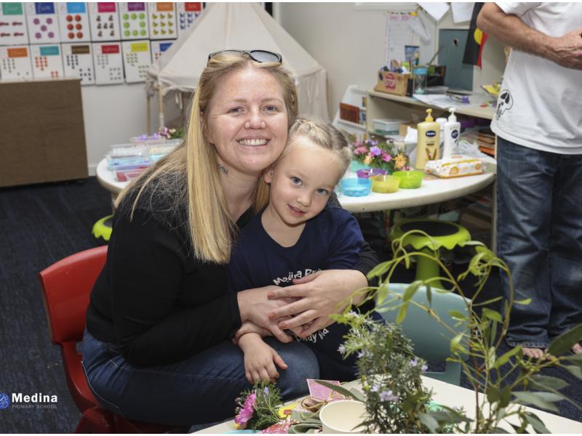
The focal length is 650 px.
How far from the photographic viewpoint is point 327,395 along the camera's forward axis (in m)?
1.12

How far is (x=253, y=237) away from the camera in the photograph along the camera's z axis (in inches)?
59.1

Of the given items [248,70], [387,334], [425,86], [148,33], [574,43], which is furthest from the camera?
[148,33]

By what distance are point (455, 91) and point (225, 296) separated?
2749 millimetres

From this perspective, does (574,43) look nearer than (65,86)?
Yes

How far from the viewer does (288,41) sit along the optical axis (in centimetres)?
497

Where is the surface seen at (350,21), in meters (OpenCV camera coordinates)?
(0.44, -1.45, 4.80)

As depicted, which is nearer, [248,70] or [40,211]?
[248,70]

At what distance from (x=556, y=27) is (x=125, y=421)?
1.88 metres

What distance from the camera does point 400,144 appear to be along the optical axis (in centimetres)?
317

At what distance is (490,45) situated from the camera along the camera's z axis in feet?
11.3

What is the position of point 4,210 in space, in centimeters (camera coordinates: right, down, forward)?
(-207, -6, 471)

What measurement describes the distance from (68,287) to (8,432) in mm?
860

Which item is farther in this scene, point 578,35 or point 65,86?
point 65,86

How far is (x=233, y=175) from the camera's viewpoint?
1515 millimetres

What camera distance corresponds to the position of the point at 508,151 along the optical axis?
2.47 metres

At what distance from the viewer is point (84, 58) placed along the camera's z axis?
5.39m

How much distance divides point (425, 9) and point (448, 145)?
1305 mm

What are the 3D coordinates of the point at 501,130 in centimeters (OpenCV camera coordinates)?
(80, -33, 249)

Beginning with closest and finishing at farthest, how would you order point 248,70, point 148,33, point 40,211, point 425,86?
point 248,70 → point 425,86 → point 40,211 → point 148,33

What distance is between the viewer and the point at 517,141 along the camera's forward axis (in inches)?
95.1

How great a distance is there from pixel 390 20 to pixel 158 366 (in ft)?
11.4

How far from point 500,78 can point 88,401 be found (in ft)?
9.18
